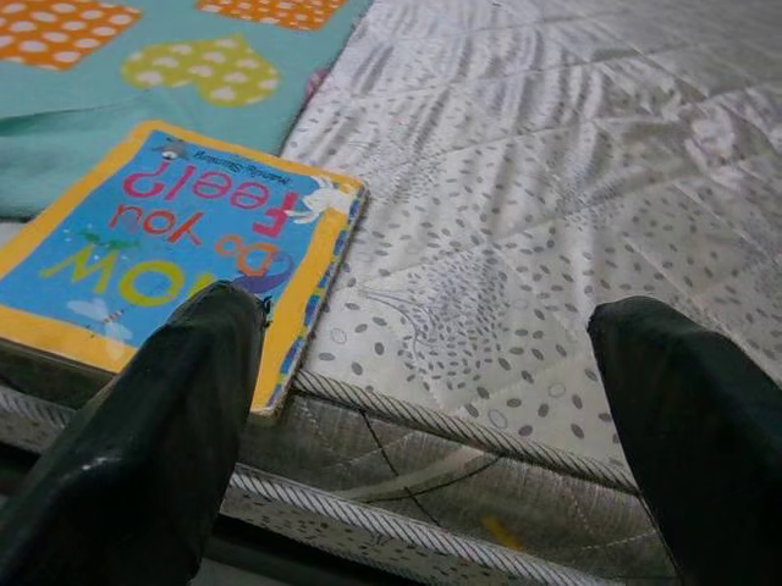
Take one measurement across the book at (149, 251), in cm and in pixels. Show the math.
Physical size ~ 17.0 cm
Edge pixels: (35, 218), (324, 302)
Size in pixels = sqrt((324 - 35)**2 + (302 - 218)**2) = 301 px
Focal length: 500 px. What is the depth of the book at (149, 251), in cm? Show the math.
Depth = focal length * physical size / size in pixels = 500 * 17.0 / 301 = 28.2 cm
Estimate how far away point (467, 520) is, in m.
0.27
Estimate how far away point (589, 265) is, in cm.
34.5
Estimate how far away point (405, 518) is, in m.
0.27
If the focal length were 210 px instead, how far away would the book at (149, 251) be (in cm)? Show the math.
Depth = focal length * physical size / size in pixels = 210 * 17.0 / 301 = 11.9 cm
